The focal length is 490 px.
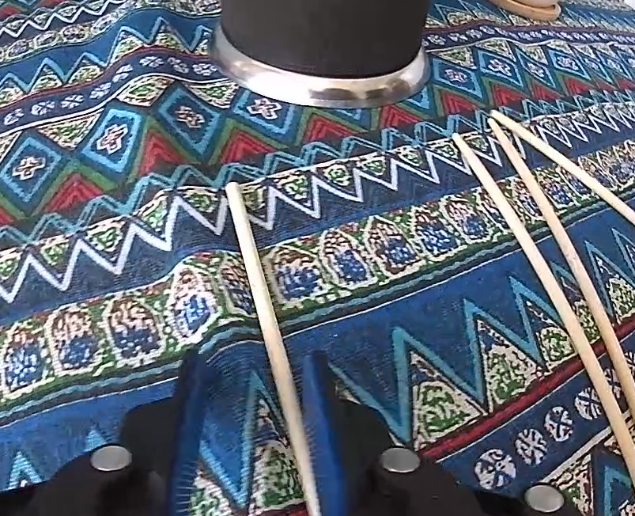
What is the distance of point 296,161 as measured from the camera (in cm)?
19.0

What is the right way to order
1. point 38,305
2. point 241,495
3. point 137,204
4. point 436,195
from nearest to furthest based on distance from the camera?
point 241,495 → point 38,305 → point 137,204 → point 436,195

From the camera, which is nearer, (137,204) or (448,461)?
(448,461)

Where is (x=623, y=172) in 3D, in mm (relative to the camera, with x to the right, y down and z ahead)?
(165, -43, 221)

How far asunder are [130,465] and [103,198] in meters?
0.119

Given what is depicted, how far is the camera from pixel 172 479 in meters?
0.073

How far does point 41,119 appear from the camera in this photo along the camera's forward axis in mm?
191

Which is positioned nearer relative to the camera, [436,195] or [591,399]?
[591,399]

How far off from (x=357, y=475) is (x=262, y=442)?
0.050 meters

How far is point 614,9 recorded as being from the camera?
0.434m

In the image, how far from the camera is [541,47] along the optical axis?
301mm

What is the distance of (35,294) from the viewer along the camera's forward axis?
13.8 centimetres

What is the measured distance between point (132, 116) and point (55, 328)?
100mm

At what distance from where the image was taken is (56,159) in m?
0.178

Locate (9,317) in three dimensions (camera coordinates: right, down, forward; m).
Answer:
(-0.097, 0.020, 0.131)

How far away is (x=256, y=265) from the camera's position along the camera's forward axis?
0.156 metres

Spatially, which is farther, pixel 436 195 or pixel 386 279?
pixel 436 195

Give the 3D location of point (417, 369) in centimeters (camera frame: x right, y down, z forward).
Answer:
(3.0, 3.3, 14.1)

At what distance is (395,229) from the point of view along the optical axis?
17.4 cm

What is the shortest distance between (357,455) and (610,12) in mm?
562

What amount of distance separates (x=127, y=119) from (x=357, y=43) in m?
0.105

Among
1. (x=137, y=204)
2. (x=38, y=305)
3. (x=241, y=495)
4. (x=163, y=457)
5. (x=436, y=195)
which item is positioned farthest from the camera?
(x=436, y=195)

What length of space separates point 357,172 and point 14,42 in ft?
0.761
